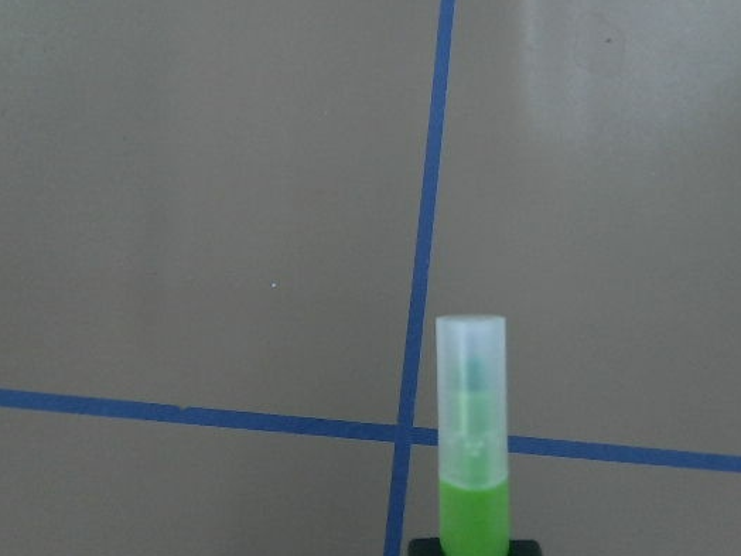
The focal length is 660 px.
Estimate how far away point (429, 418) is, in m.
0.41
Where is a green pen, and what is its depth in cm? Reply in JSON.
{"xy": [474, 484], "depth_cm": 15.3}
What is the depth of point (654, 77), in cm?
47.6
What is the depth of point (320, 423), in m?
0.40
